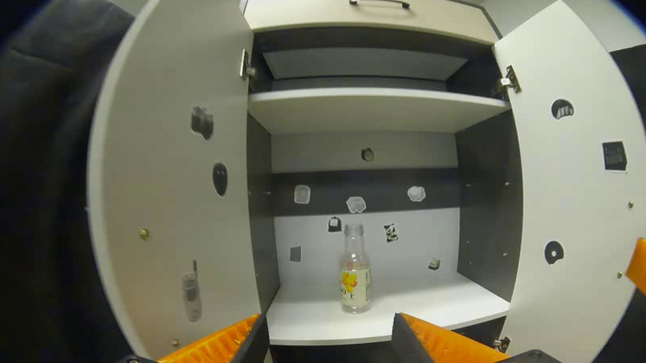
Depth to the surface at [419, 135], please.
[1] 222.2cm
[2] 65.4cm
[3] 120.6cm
[2] 65.4cm

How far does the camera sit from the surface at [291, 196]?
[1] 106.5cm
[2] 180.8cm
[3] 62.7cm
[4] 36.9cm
[3] 62.7cm

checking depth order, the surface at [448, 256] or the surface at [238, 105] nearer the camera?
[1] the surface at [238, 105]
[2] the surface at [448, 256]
[1] the surface at [238, 105]

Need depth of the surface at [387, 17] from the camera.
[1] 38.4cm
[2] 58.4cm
[1] 38.4cm

